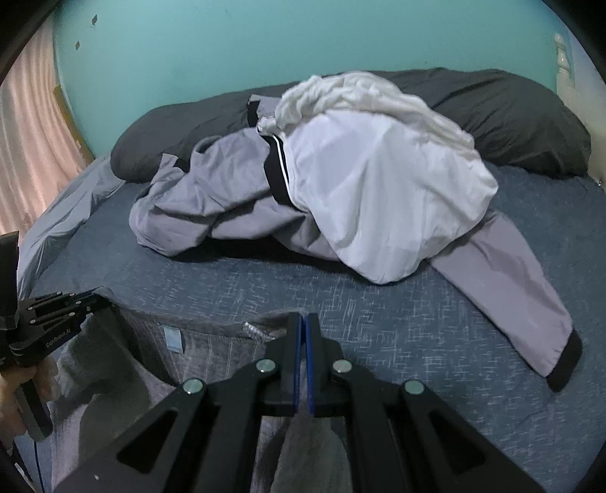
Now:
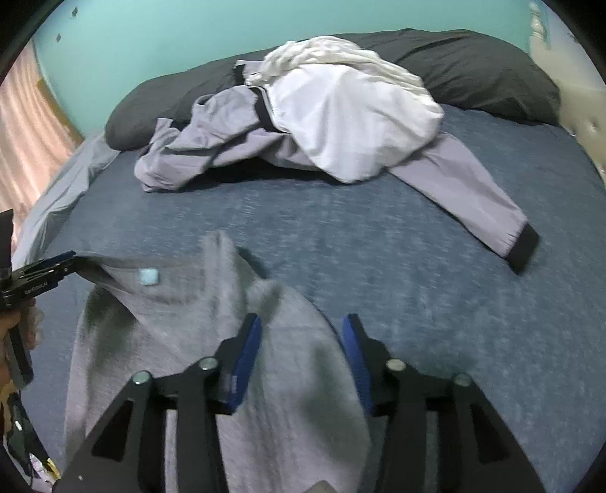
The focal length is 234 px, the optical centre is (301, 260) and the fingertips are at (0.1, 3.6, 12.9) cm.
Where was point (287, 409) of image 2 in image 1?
out of view
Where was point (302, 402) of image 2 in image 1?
out of view
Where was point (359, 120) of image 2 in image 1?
[404, 201]
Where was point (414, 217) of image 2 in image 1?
[456, 333]
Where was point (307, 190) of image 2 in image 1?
[328, 289]
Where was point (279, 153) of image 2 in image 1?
[295, 237]
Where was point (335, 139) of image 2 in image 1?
[370, 227]
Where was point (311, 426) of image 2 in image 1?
out of view
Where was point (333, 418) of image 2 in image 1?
out of view
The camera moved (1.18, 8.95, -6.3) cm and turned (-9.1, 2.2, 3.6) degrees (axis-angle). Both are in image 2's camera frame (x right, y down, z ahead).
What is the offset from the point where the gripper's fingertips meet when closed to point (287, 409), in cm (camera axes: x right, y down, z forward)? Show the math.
Same point in image 1: out of view, so can't triangulate
Estimated depth ≈ 15.6 cm
Right of the camera ≈ -1.1 cm
Down from the camera ≈ 11.7 cm
Offset = (right, down, depth) - fingertips = (-1.1, 11.7, 15.6) - (0.1, 3.6, 12.9) = (-1.2, 8.1, 2.7) cm
Would closing now pinch that exact spot? no
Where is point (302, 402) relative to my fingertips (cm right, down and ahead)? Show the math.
Same point in image 1: out of view, so can't triangulate
Estimated depth ≈ 15.8 cm
Right of the camera ≈ 0.1 cm
Down from the camera ≈ 11.1 cm
Offset = (right, down, depth) - fingertips = (0.1, 11.1, 15.8) - (0.1, 3.6, 12.9) = (0.0, 7.5, 2.9) cm
Would closing now pinch that exact spot? no
